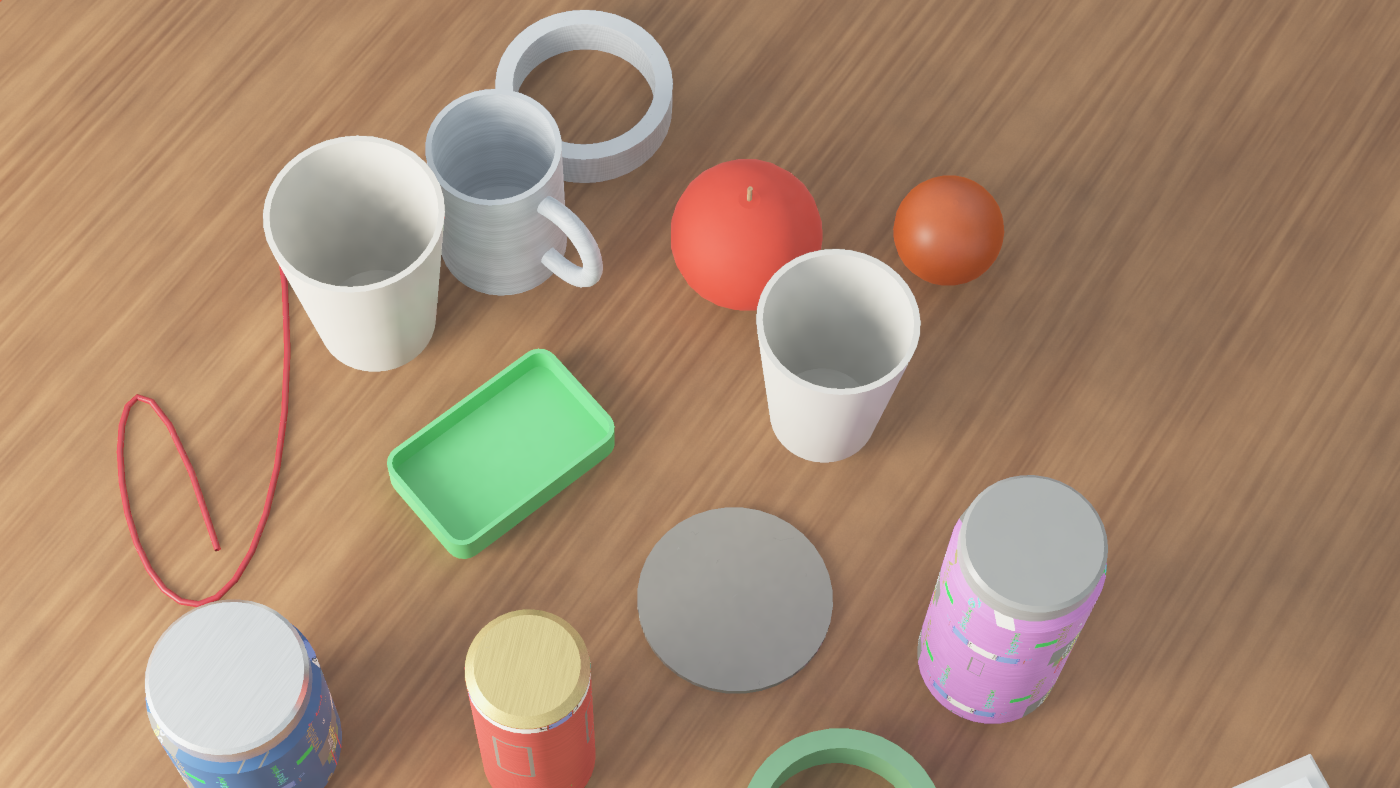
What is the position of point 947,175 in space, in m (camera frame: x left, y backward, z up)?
(-0.127, -1.187, 0.112)

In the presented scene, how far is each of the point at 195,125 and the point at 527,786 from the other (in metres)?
0.424

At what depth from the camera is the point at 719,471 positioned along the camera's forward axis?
1160 mm

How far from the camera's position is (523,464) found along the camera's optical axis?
115.6cm

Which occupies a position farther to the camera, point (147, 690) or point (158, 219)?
point (158, 219)

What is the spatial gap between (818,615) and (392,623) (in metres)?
0.207

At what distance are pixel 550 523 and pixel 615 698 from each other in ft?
0.316

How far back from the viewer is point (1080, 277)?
1.213m

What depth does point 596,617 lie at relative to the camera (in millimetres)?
1125

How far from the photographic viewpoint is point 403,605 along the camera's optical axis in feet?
3.693

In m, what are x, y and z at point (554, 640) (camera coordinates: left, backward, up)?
(0.062, -0.978, -0.104)

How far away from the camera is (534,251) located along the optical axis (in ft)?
3.841

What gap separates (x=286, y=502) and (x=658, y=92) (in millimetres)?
293

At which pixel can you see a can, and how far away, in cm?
[532,701], 96.6 cm

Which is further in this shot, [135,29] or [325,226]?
[135,29]

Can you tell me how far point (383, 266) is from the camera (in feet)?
3.931

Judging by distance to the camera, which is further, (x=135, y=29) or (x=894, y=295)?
(x=135, y=29)

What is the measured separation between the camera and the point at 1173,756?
110.2cm
